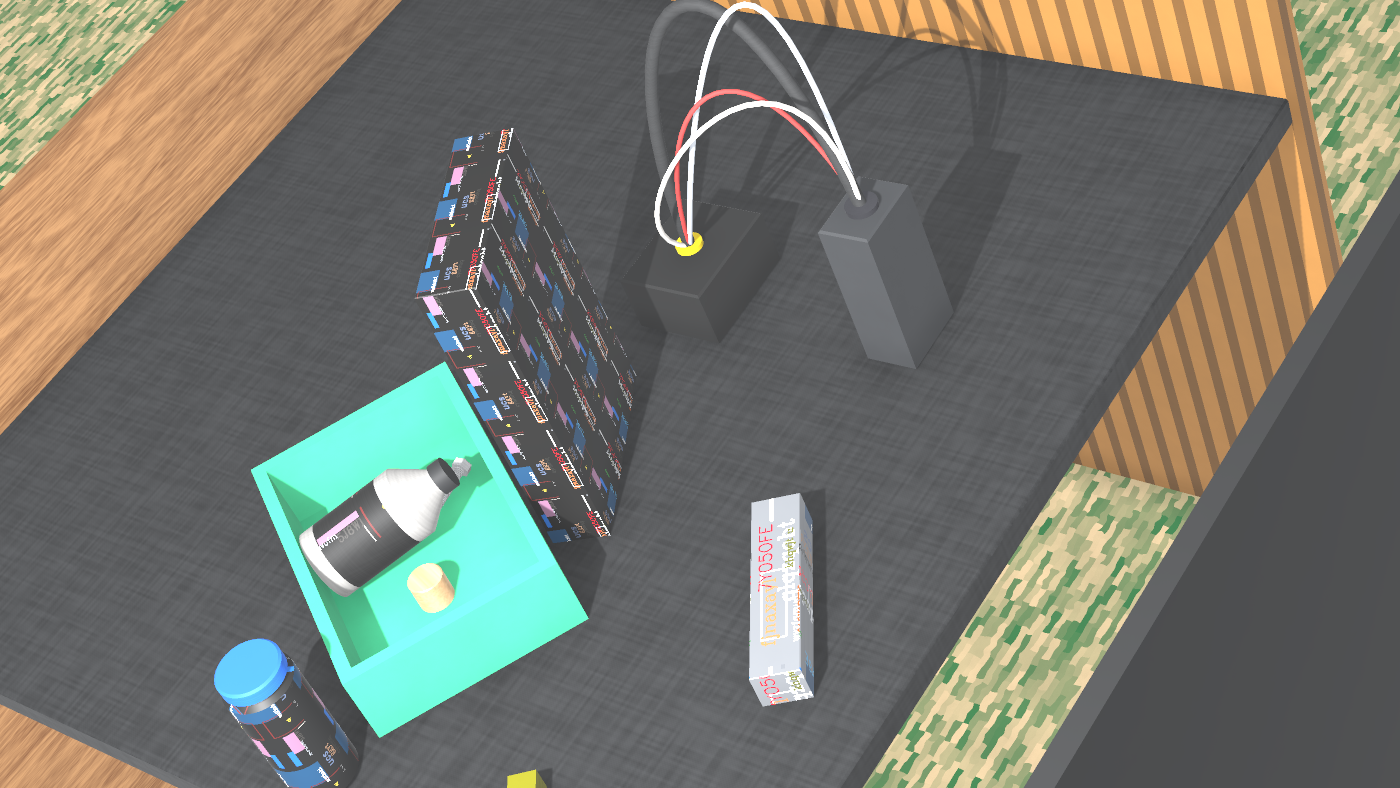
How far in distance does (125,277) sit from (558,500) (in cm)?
72.0

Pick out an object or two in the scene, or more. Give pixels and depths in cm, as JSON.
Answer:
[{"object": "cylinder", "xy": [431, 587], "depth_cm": 212.0}, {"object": "box", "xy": [781, 600], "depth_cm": 197.6}]

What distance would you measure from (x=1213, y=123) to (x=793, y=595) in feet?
2.056

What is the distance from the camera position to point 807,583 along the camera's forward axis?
2007mm

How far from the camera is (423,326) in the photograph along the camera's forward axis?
2.417 m

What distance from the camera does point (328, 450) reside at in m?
2.243

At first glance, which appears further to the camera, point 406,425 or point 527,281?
point 406,425

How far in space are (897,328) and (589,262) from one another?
15.71 inches

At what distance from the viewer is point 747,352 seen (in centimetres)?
224.2

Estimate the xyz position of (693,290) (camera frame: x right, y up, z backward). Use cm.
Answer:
(-0.6, 9.3, -222.7)

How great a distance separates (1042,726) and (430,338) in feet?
2.597

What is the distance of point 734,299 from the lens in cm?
226.5

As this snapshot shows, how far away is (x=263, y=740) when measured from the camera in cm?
197.4

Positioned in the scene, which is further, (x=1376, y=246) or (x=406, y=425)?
(x=406, y=425)

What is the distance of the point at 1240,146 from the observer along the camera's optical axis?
2217 mm

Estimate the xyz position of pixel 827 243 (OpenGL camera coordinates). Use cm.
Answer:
(10.7, 12.6, -208.3)

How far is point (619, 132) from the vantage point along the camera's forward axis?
8.295 feet
